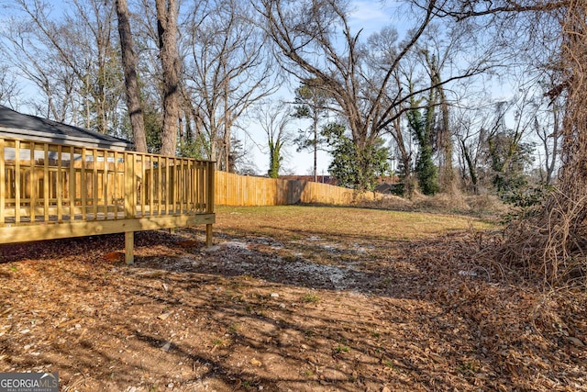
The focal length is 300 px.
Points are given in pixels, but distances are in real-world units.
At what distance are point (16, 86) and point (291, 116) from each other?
60.5ft

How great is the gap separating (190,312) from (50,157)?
25.8ft

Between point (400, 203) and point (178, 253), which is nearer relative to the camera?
point (178, 253)

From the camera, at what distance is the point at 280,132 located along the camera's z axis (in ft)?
92.8

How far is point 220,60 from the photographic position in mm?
20078

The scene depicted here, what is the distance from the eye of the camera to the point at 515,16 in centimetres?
439

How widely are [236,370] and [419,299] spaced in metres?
1.99

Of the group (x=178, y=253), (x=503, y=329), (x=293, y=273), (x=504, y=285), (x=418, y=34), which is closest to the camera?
(x=503, y=329)

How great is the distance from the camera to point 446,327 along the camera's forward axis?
8.06ft

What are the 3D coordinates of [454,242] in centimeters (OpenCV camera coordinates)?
(292, 85, 547)

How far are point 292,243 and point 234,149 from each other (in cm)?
2314

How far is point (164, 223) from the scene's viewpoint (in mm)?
4492

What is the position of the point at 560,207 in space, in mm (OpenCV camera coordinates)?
(2776, 124, 3133)

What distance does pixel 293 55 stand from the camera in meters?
14.9

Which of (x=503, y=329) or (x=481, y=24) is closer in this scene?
(x=503, y=329)

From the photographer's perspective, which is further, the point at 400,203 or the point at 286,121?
the point at 286,121

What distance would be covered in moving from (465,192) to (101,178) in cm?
2072

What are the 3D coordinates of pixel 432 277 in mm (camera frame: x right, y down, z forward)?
(1696, 996, 3684)

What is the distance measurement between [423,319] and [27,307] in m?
3.43

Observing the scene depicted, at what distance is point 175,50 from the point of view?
7.91m

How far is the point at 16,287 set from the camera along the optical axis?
120 inches

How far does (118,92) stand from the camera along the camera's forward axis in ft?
59.0

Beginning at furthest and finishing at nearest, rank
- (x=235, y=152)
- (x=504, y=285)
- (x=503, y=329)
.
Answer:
(x=235, y=152), (x=504, y=285), (x=503, y=329)
